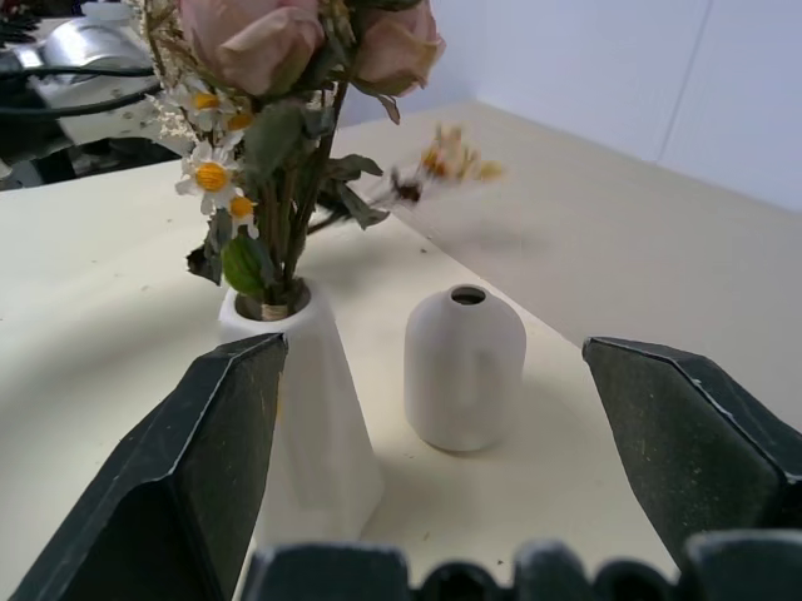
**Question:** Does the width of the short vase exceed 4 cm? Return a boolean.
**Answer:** true

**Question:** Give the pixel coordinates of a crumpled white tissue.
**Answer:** I'd need a view that shows the crumpled white tissue, and this one doesn't.

